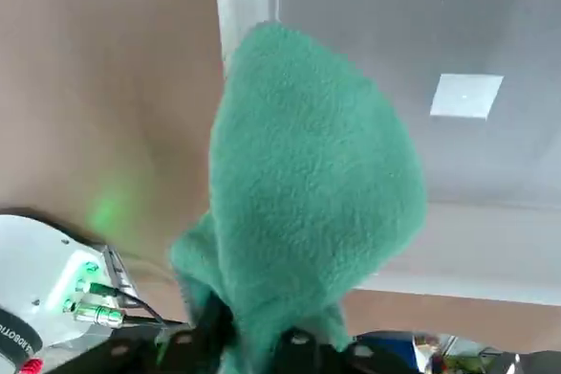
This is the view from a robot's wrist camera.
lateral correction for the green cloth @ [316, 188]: right
